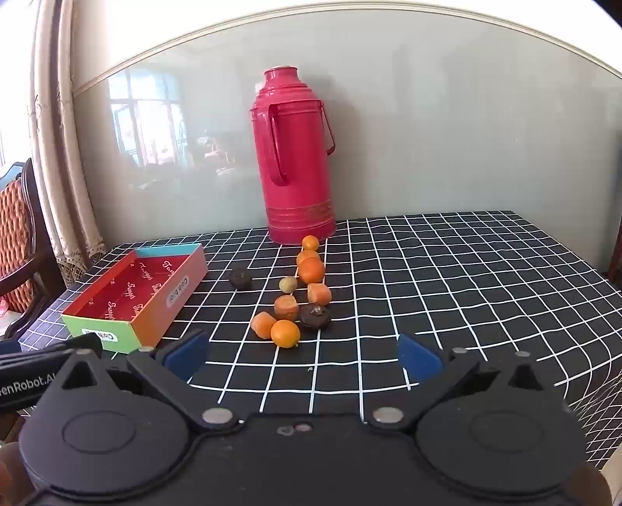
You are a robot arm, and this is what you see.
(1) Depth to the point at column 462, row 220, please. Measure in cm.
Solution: 58.9 cm
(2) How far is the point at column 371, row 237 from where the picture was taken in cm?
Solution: 56.7 cm
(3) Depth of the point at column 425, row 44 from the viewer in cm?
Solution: 48.5 cm
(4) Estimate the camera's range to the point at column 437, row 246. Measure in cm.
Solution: 49.8 cm
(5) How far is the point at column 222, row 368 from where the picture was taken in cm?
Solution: 29.8 cm
